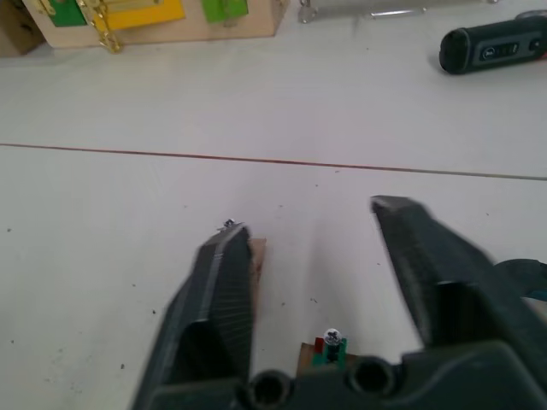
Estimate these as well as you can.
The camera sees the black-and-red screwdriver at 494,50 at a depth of 25 centimeters.
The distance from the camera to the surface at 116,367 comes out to 15 centimeters.
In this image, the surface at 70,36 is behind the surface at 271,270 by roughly 25 centimeters.
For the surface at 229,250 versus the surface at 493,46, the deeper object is the surface at 493,46.
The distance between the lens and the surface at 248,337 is 8 centimeters.
